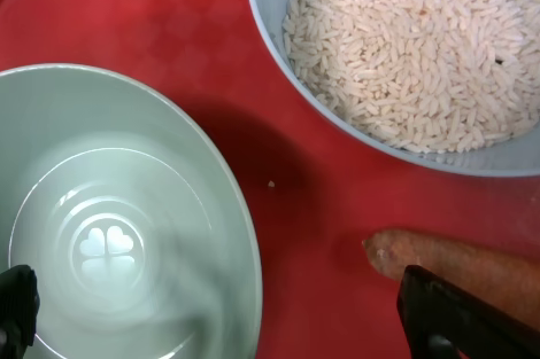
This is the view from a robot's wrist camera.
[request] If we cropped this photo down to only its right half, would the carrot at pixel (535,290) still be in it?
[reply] Yes
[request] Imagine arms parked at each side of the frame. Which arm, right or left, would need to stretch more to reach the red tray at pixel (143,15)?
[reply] Right
